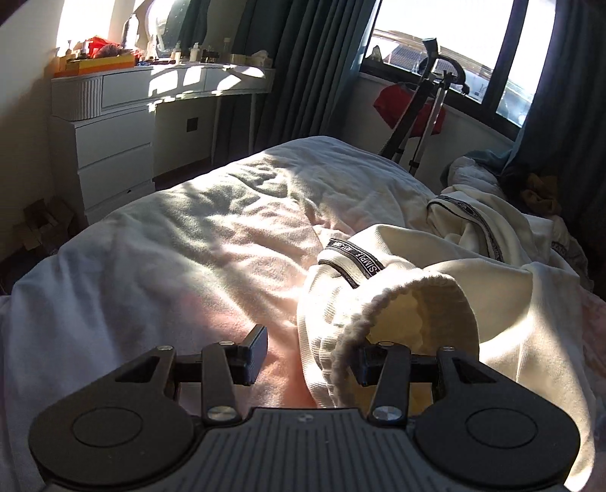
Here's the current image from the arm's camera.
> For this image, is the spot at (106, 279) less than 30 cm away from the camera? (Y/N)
Y
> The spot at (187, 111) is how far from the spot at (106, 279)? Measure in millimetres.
It comes to 1638 mm.
